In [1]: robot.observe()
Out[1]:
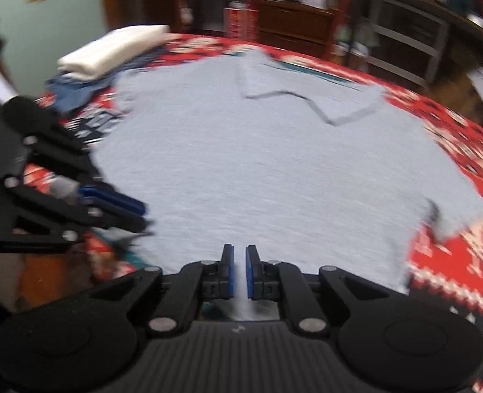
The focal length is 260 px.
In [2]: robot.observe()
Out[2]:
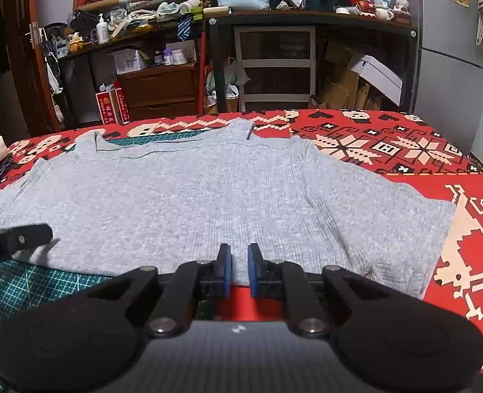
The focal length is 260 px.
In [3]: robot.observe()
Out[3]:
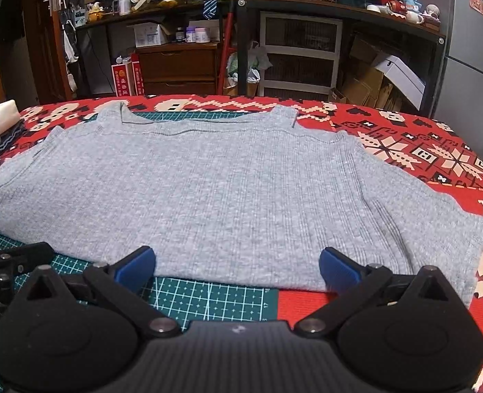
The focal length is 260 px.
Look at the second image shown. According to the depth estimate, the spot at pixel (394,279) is 129mm from the camera.
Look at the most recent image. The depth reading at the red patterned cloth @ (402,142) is 297mm.
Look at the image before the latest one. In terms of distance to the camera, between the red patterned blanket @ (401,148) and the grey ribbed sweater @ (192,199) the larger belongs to the red patterned blanket.
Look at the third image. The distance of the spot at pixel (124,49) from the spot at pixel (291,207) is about 2030mm.
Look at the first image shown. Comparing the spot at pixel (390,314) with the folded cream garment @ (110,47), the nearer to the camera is the spot at pixel (390,314).
